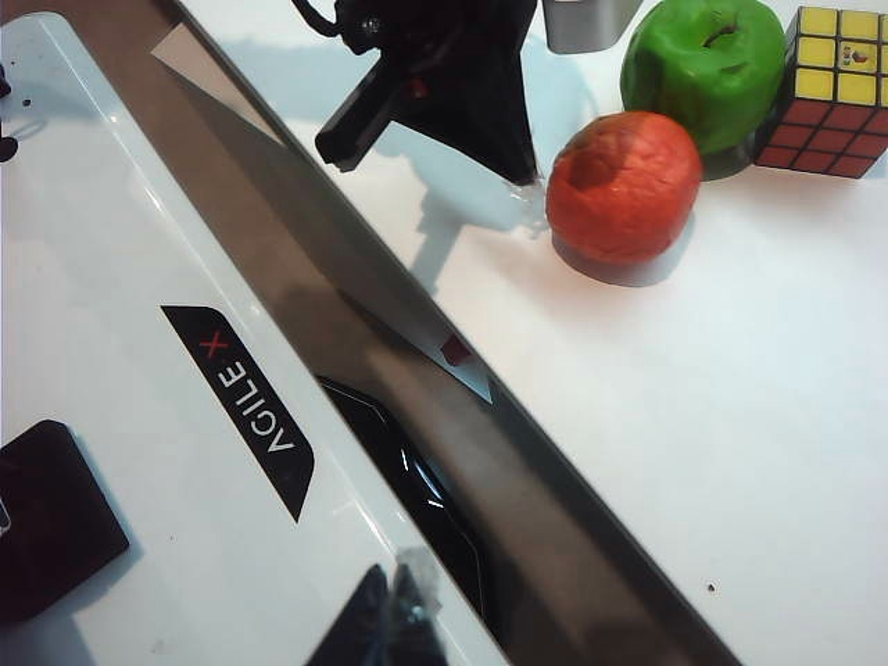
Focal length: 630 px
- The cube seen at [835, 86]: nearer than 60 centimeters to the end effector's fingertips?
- yes
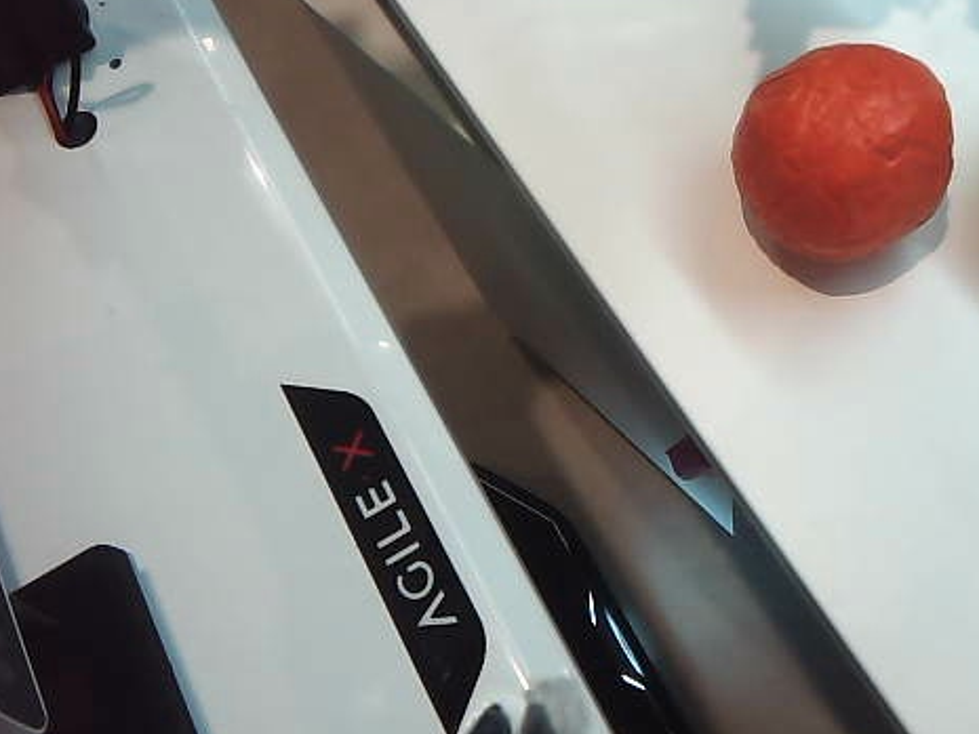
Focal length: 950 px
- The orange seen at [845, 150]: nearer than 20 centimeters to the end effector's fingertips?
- no
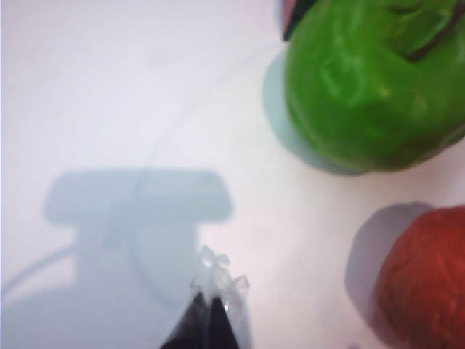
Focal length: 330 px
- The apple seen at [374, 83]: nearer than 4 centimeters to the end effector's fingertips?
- no
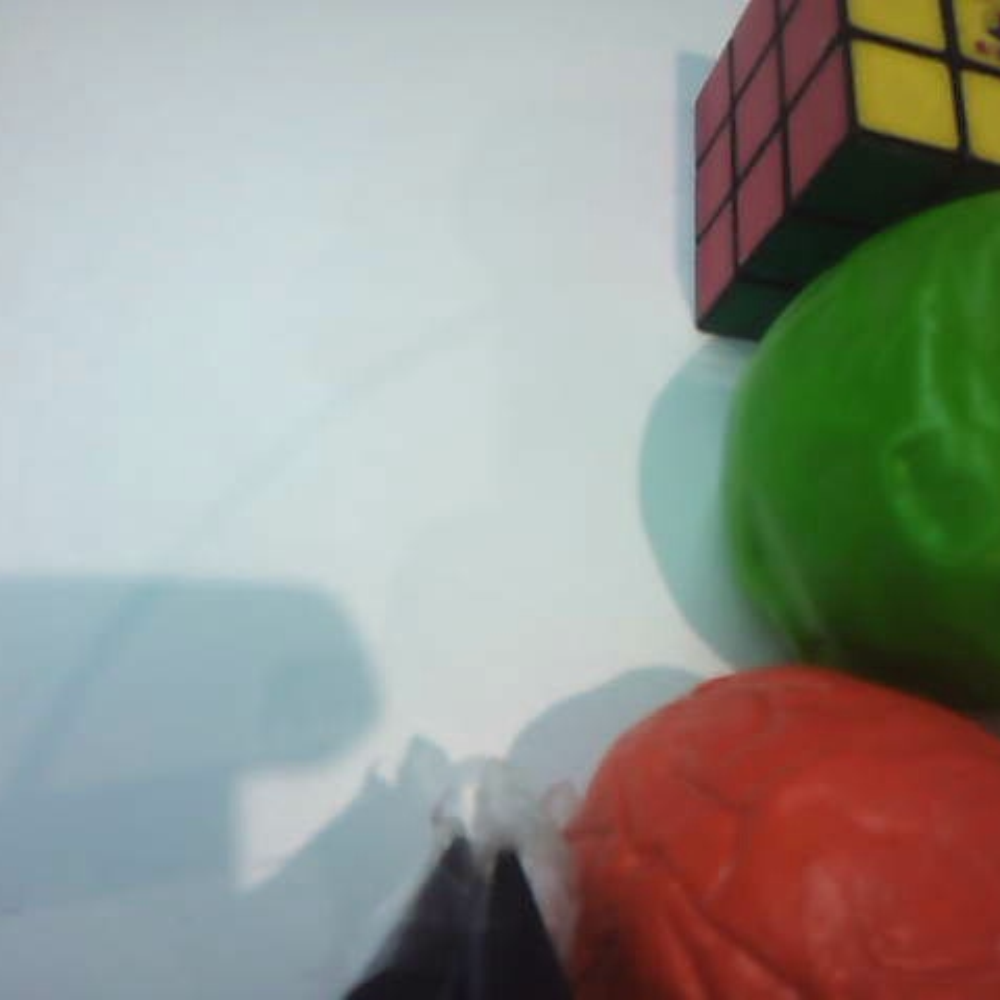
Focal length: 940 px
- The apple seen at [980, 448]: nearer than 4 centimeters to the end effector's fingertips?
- no
